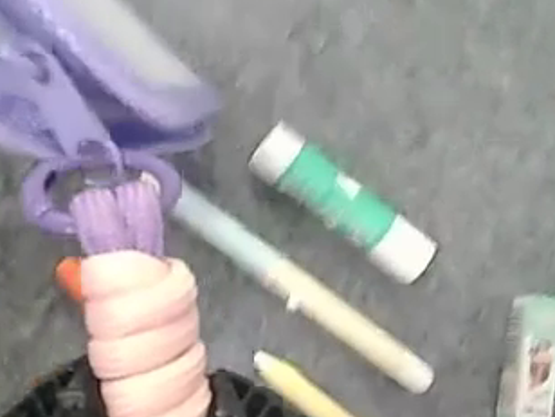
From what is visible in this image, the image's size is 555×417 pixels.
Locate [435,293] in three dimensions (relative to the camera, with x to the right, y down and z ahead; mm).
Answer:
(66, 36, 355)

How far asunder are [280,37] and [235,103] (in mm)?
37

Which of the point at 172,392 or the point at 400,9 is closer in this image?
the point at 172,392

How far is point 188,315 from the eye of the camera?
12.9 cm

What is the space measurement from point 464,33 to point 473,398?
0.160 meters

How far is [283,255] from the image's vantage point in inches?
13.40

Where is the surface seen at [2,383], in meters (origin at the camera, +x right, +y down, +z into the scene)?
(-0.105, 0.067, 0.301)

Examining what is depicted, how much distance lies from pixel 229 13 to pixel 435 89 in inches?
3.79

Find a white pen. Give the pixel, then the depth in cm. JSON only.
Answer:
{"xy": [296, 289], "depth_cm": 33.5}

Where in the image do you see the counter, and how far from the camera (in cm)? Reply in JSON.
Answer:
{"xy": [521, 40], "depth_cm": 38.8}

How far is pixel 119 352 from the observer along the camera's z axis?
0.403ft

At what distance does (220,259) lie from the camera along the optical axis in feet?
1.092

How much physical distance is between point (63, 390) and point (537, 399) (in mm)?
268

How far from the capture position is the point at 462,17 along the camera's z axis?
38.3 centimetres

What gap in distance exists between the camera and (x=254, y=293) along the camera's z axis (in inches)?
13.15

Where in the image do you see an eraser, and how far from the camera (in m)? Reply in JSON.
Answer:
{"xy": [534, 365], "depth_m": 0.347}

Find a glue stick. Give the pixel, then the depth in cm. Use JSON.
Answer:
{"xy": [341, 203], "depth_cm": 34.3}

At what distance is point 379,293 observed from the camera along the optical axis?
0.349 metres

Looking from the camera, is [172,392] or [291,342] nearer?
[172,392]

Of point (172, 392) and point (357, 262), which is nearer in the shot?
point (172, 392)

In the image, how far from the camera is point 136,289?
12.4cm
